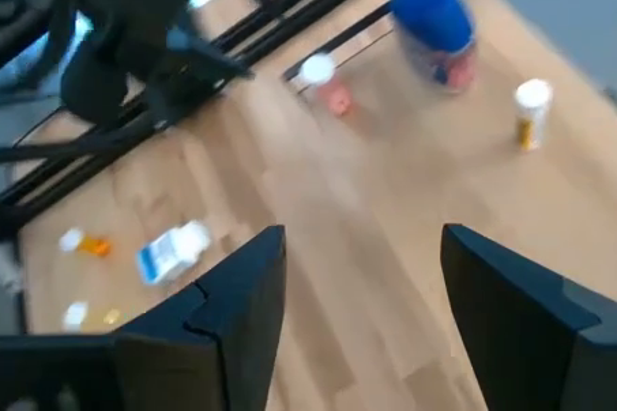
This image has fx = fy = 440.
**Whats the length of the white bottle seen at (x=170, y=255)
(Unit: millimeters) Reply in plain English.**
Judging from the image, the white bottle seen at (x=170, y=255) is about 96 millimeters long.

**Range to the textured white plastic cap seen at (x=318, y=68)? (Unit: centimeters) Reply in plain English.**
In camera coordinates, the textured white plastic cap seen at (x=318, y=68) has a depth of 35.1 centimeters.

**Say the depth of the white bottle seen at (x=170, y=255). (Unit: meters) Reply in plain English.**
The range from the camera to the white bottle seen at (x=170, y=255) is 0.539 meters.

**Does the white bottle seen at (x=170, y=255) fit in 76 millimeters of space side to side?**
yes

